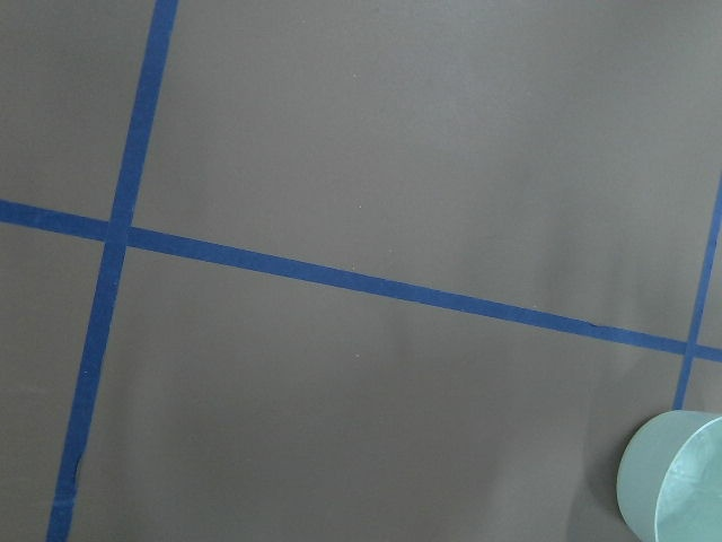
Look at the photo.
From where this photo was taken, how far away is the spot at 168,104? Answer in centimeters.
26.0 cm
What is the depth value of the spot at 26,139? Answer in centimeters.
24.1 cm
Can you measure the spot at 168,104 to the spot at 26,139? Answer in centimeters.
6.6 cm
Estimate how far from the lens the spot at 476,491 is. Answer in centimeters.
33.9 cm
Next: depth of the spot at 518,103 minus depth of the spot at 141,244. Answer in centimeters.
6.3 cm
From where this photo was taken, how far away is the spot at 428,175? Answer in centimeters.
30.9 cm
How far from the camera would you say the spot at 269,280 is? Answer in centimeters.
28.3 cm
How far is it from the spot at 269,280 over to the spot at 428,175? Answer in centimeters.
11.1 cm
